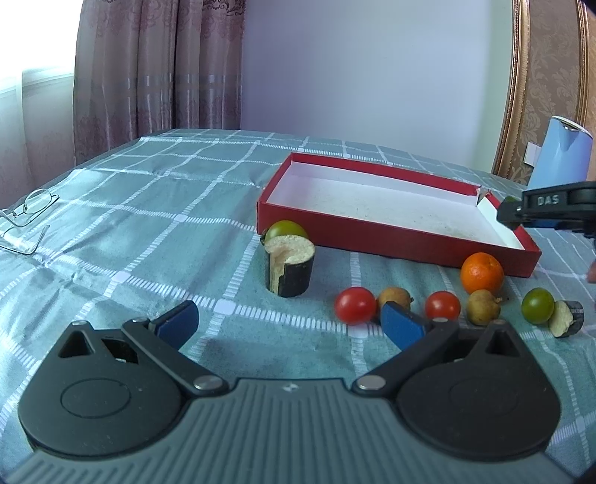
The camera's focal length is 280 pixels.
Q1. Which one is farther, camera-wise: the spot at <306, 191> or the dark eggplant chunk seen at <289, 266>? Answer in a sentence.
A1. Of the spot at <306, 191> and the dark eggplant chunk seen at <289, 266>, the more distant from the viewpoint is the spot at <306, 191>.

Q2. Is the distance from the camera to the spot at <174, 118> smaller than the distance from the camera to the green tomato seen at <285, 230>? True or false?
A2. false

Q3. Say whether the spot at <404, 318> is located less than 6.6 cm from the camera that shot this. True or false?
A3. false

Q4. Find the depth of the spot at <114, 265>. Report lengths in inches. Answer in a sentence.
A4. From the viewpoint of this photo, the spot at <114, 265> is 7.8 in away.

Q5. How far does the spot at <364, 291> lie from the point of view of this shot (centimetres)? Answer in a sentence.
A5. The spot at <364, 291> has a depth from the camera of 17.7 cm.

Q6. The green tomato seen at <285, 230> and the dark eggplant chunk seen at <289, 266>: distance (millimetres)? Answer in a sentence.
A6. Measured point to point, the green tomato seen at <285, 230> and the dark eggplant chunk seen at <289, 266> are 45 mm apart.

